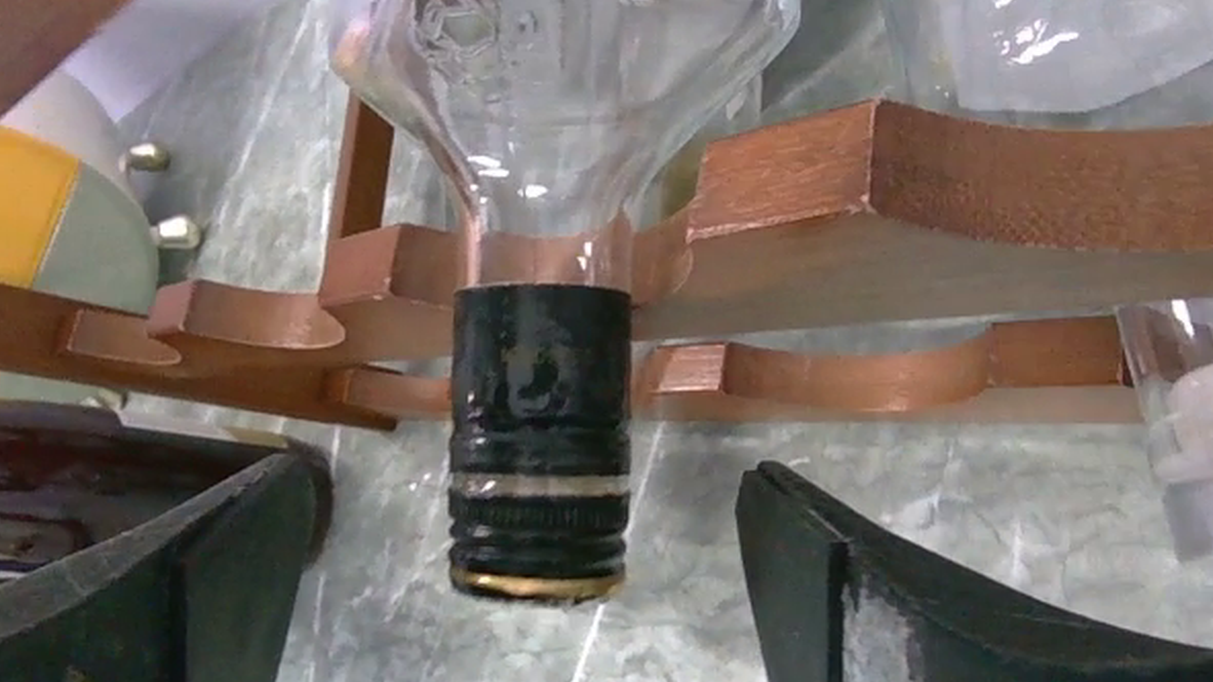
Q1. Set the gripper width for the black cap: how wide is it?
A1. Approximately 0.028 m.

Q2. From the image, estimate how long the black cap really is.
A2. Approximately 0.046 m.

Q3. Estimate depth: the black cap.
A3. Approximately 0.132 m.

